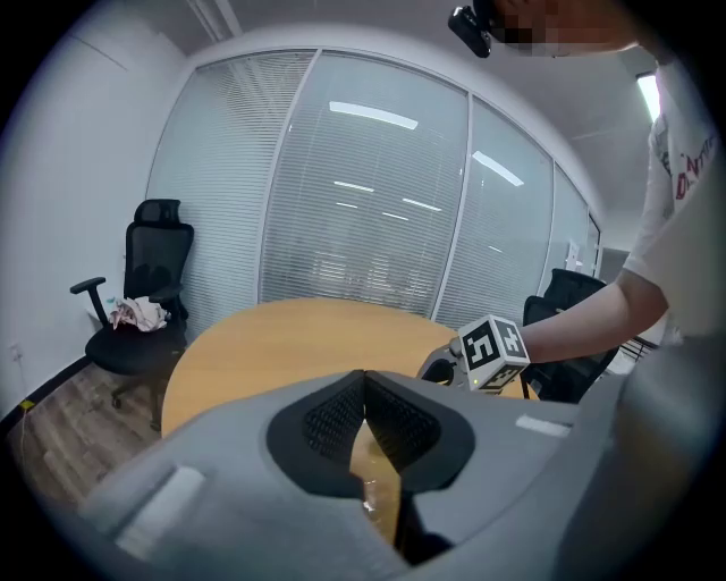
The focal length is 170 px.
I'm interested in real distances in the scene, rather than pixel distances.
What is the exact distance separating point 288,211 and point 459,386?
39.71 inches

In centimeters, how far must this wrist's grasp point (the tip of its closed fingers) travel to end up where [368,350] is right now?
39.7

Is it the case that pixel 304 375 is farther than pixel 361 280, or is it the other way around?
pixel 361 280

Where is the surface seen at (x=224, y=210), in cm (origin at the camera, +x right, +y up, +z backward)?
(-81.1, 45.2, -79.1)

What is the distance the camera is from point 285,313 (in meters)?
0.597

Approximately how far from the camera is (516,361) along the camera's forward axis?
0.154 m

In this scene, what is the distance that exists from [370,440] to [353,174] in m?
1.061

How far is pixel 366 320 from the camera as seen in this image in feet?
2.323

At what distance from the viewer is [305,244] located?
0.899 m

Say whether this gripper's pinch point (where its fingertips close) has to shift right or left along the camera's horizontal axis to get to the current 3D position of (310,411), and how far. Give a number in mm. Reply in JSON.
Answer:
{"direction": "left", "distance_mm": 30}

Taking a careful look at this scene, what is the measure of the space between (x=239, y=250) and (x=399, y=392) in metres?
1.105

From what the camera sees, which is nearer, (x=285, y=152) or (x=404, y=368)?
(x=404, y=368)

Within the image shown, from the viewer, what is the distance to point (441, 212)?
0.935 meters

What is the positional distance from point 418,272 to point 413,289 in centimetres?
10.9

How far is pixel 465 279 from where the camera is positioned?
105.0cm

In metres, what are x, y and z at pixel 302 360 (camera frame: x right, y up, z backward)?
(-0.144, -0.173, -0.377)

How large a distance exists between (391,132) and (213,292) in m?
1.468

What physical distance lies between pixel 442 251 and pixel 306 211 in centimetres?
83.1

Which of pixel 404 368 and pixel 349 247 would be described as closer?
pixel 404 368

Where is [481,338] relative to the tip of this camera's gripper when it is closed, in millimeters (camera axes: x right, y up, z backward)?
(148, -14, -84)

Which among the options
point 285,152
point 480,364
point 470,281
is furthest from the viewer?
point 470,281

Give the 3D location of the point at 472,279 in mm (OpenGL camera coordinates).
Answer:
(750, 54, -1056)

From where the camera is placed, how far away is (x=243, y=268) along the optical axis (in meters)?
0.888

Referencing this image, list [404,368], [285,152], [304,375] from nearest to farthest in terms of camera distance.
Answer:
[304,375] < [404,368] < [285,152]

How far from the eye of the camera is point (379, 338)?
566 millimetres

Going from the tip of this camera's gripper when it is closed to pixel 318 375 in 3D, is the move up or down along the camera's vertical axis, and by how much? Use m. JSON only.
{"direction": "down", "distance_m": 0.136}

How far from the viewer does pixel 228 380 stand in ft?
0.823
